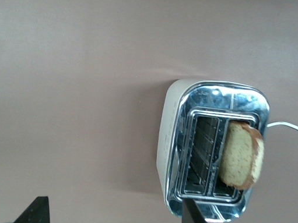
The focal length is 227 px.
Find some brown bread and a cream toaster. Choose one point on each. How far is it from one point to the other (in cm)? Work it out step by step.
Brown bread: pixel (242, 155), depth ≈ 35.0 cm
Cream toaster: pixel (173, 133), depth ≈ 37.8 cm
Offset across the image ≈ 10.8 cm
Depth offset = 37.8 - 35.0 = 2.8 cm
Distance = √(offset across the image² + depth offset²) = √(10.8² + 2.8²) = 11.2 cm
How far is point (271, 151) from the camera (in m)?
0.566
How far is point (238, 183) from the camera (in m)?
0.356
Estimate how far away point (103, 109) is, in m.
0.546
